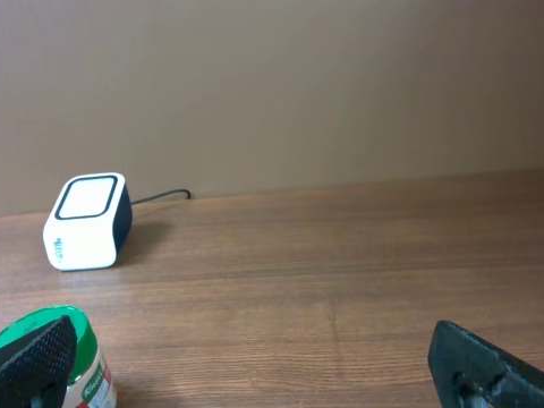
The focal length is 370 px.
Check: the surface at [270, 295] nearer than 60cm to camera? Yep.
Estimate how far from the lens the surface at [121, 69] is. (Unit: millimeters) Close to 537mm.
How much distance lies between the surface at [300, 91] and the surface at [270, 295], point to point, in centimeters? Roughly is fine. Somewhere around 32cm.
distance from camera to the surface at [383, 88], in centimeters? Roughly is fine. Estimated at 57cm.
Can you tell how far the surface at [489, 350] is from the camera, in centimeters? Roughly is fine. 8cm.
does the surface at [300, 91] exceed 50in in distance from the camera Nope.
